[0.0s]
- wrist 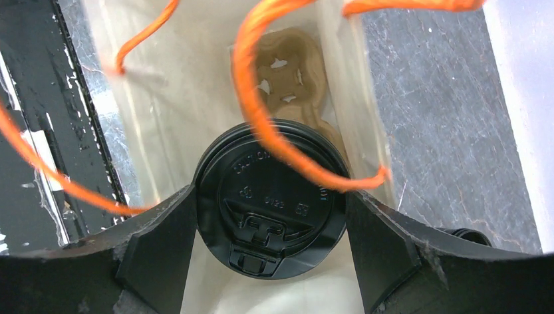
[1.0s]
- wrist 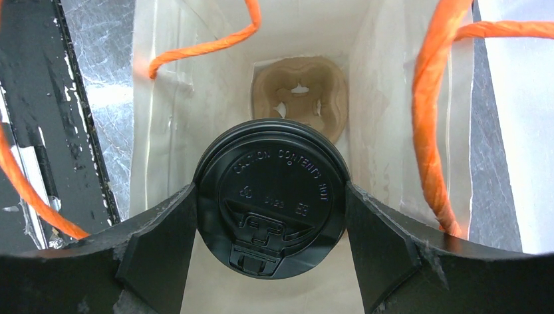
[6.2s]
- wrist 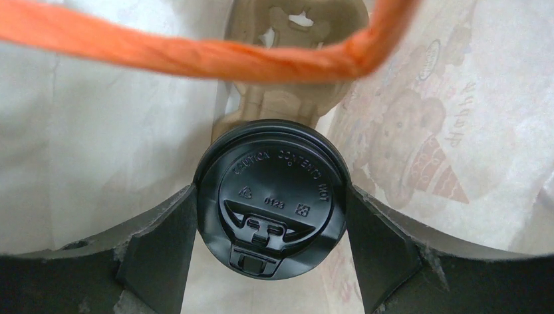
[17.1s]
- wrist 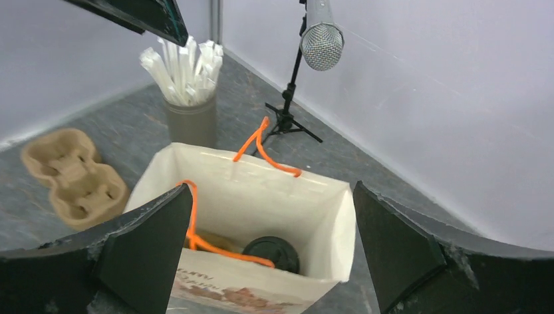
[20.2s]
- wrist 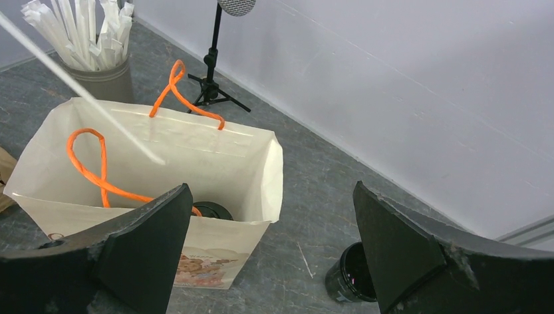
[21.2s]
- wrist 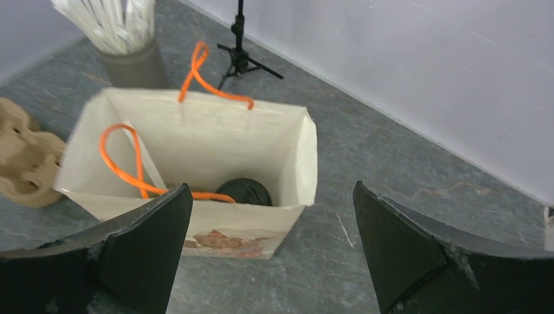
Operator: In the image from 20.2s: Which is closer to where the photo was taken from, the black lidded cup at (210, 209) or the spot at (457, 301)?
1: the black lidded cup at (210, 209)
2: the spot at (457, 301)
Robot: 2
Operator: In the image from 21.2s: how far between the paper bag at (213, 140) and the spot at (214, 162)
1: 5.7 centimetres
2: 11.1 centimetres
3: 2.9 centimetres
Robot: 1
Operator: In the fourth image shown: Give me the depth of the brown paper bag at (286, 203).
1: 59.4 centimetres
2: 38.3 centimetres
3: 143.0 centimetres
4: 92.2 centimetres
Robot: 2
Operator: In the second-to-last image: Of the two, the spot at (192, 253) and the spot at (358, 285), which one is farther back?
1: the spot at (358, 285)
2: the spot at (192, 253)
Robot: 1
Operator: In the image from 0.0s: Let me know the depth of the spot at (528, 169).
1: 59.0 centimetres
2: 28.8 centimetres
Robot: 1
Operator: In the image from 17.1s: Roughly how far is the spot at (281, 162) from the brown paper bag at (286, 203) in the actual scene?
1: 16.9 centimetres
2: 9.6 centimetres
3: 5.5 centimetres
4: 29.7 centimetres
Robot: 4
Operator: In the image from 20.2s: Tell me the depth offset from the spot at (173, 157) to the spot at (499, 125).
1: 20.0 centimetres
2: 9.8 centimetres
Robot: 1
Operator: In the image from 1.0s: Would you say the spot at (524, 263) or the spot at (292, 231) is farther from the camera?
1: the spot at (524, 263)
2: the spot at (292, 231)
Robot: 2
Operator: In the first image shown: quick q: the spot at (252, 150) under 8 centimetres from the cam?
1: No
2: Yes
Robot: 1
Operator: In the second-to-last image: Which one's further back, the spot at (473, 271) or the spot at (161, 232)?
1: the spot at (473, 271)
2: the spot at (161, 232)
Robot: 2
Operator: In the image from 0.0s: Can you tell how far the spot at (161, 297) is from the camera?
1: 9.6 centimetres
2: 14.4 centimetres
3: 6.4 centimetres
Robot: 1
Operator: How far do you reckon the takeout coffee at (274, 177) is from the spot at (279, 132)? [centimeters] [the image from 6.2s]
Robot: 2.3 centimetres.
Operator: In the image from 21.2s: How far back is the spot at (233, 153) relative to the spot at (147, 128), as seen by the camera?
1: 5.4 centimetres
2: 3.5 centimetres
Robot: 1
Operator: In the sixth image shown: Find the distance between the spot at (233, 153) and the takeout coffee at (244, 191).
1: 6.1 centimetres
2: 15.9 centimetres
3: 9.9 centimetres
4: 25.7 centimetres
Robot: 1
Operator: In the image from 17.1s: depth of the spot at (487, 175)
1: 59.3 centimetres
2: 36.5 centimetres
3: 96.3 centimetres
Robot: 1
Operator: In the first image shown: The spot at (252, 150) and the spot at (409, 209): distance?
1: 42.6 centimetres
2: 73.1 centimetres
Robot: 1
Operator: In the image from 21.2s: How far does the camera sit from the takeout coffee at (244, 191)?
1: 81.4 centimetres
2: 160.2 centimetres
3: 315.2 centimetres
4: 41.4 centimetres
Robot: 4
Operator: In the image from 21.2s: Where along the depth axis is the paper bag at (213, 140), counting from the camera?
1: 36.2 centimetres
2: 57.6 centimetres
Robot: 1
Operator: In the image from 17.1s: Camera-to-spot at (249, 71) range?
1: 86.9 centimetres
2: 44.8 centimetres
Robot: 1
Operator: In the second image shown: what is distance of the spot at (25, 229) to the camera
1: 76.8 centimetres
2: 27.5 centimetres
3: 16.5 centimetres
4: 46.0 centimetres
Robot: 2
